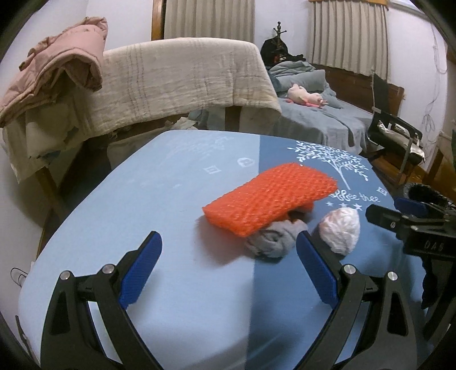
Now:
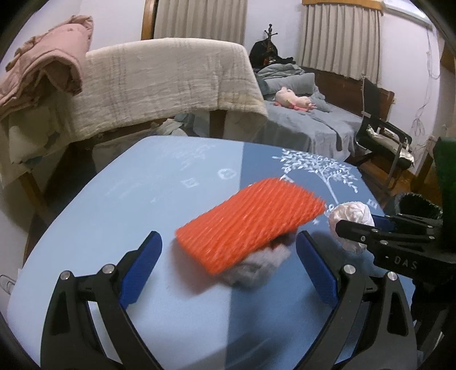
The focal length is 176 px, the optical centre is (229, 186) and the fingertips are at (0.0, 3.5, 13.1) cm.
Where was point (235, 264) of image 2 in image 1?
[260, 230]
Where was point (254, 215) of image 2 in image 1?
[275, 190]
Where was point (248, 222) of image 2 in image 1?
[270, 194]
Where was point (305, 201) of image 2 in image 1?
[320, 180]
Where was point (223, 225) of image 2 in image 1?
[249, 197]
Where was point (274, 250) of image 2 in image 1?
[293, 223]
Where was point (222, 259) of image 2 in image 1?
[251, 222]
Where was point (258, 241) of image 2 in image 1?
[280, 209]
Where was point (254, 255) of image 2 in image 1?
[276, 224]
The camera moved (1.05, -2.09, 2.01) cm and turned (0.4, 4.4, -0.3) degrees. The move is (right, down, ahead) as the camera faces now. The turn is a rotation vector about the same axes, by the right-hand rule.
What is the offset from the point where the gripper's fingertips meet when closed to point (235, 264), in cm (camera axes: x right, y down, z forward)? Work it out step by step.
In image 1: (260, 230)
Lens distortion: too large to triangulate
Depth by eye ~ 13.3 cm
Right of the camera ~ 0.5 cm
Down from the camera ~ 6.4 cm
From the fingertips = (right, down, depth) - fingertips = (0.5, 6.4, 13.3) - (0.0, 3.5, 13.1) = (0.5, 2.9, 0.2) cm
Would the fingertips close on that exact spot? no
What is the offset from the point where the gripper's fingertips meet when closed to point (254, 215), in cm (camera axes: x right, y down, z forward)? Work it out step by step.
In image 1: (275, 190)
Lens distortion: small
With the camera's turn undone = (275, 190) rotated by (-0.4, -4.4, 0.3) degrees = (261, 191)
Disparity in y = 191 - 215 = -24 px
Pixels from centre = 191 - 186 = 5 px
Depth = (focal length * move down - pixels from centre * move ahead) / disparity = (176 * (-2.09) - 5 * 2.01) / (-24) = (-367.84 - 10.05) / (-24) = -377.89 / (-24) = 15.7 cm
Right of the camera = (x - centre x) * depth / focal length = (254 - 229) * 15.7 / 176 = 2.2 cm
Down from the camera = (y - centre y) * depth / focal length = (215 - 186) * 15.7 / 176 = 2.6 cm
From the fingertips = (right, down, depth) - fingertips = (2.2, 2.6, 15.7) - (0.0, 3.5, 13.1) = (2.2, -0.9, 2.6) cm
Would the fingertips close on that exact spot? no
